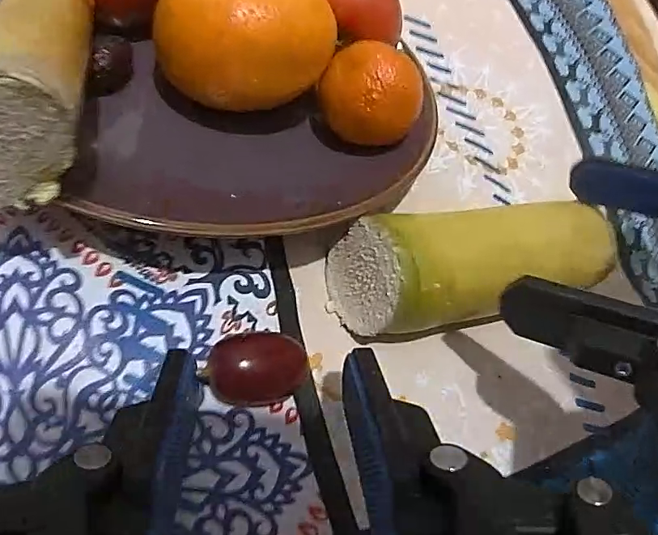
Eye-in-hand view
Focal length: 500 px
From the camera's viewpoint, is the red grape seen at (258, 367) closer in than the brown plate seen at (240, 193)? Yes
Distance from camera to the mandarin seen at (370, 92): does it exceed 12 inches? No
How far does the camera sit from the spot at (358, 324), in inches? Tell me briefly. Roughly 5.8 inches.
